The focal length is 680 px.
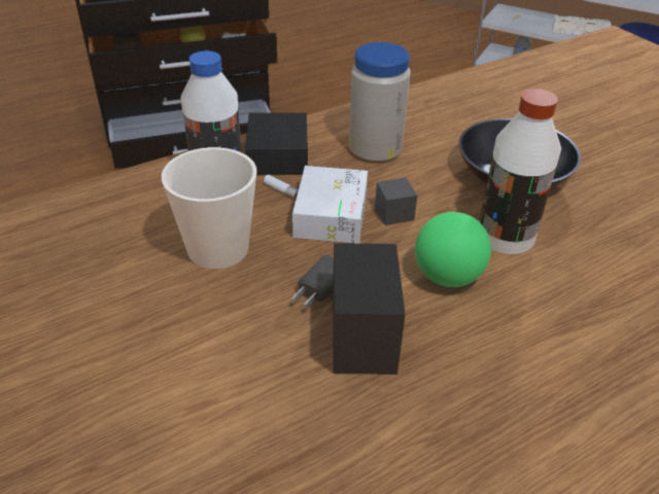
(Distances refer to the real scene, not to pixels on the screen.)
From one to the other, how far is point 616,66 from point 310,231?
57.9 centimetres

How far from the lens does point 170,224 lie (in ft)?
2.21

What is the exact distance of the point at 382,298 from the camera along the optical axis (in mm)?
503

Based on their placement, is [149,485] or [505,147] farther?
[505,147]

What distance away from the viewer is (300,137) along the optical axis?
73.8 cm

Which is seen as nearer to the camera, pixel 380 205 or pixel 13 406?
pixel 13 406

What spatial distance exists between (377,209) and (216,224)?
0.18 m

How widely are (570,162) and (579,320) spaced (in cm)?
21.6

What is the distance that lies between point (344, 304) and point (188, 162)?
21.9cm

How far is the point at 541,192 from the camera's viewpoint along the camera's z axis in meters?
0.61

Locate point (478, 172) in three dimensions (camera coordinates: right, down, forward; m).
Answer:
(0.154, -0.077, 0.703)

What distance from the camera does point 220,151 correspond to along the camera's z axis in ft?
2.04

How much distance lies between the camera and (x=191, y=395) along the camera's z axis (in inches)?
20.38

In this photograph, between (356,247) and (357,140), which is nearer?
(356,247)

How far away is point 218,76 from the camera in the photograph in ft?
2.17

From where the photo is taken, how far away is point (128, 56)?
6.132 feet

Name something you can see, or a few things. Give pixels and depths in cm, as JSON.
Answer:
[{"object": "ball", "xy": [452, 249], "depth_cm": 56.9}, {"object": "box", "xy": [277, 142], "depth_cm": 73.0}, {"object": "cup", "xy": [212, 219], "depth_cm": 57.8}, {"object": "block", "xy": [395, 201], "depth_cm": 66.3}]

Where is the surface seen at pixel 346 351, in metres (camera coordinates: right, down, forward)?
(0.013, 0.080, 0.518)
